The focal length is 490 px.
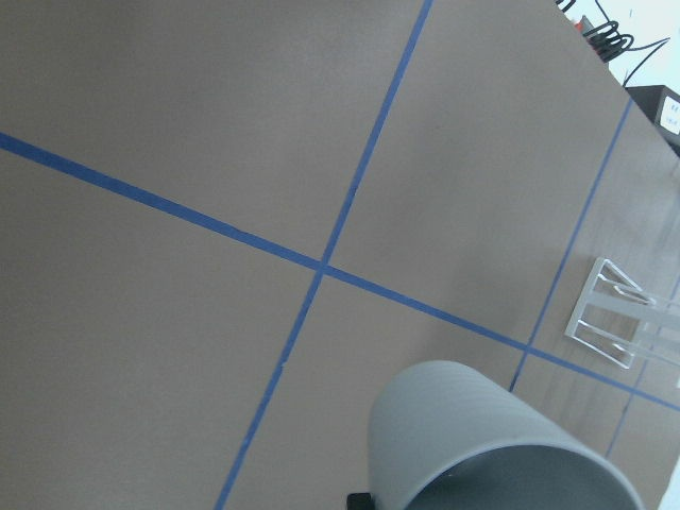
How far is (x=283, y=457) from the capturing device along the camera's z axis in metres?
0.51

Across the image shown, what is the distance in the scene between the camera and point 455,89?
53.8cm

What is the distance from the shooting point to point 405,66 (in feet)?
1.62

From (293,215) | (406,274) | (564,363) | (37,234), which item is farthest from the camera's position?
(564,363)

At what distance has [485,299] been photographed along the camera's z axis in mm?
640

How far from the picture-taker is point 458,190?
1.878 ft

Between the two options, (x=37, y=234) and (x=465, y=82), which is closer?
(x=37, y=234)

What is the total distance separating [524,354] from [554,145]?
0.30 meters

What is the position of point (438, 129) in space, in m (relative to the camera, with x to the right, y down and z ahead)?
(0.106, -0.140, 0.536)

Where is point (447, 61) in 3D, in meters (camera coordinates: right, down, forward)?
(0.113, -0.208, 0.523)

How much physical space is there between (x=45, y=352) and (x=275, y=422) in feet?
0.73

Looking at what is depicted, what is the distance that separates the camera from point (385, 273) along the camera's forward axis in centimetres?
53.7

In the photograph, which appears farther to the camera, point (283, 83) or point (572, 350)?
point (572, 350)

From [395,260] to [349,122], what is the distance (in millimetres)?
159

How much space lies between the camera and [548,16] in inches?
23.41

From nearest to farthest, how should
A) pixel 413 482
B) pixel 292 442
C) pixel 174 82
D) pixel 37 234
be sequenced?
pixel 413 482, pixel 37 234, pixel 174 82, pixel 292 442

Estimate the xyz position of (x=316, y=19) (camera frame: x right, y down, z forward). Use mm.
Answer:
(-21, -208, 431)

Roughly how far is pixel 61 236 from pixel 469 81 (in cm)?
43.2

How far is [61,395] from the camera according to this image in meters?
0.38

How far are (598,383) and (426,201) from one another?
0.56 meters

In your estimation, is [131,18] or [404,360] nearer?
[131,18]

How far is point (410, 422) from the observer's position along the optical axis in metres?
0.16

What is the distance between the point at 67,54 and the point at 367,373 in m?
0.41
